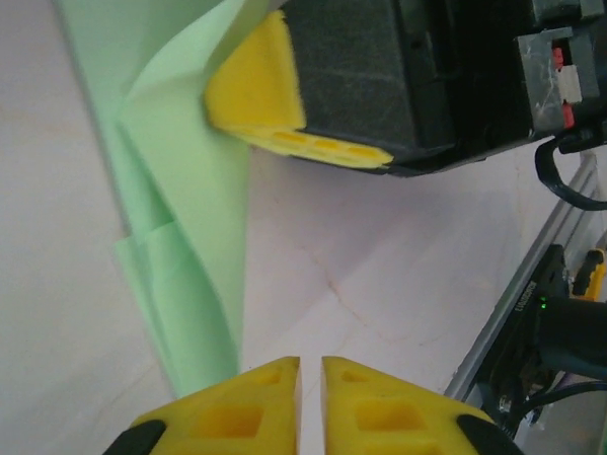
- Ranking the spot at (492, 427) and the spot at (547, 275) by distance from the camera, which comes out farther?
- The spot at (547, 275)
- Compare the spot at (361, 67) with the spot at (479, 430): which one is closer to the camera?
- The spot at (479, 430)
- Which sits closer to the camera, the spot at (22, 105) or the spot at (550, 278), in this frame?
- The spot at (22, 105)
